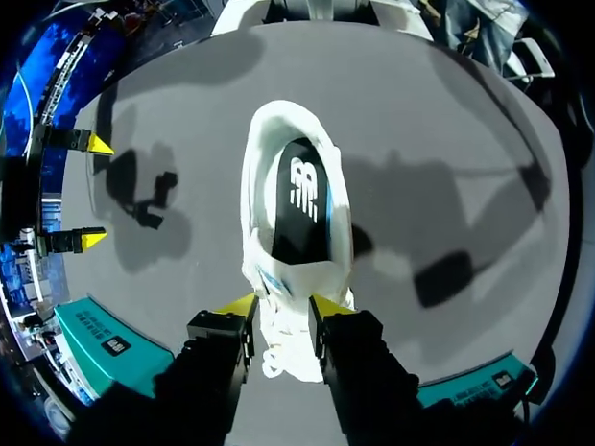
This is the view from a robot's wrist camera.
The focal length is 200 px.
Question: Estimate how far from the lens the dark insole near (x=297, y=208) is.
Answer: Roughly 200 millimeters.

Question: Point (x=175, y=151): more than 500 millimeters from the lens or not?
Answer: No.

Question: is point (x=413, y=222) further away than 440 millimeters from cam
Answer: No.

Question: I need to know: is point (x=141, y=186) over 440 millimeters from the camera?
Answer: No.

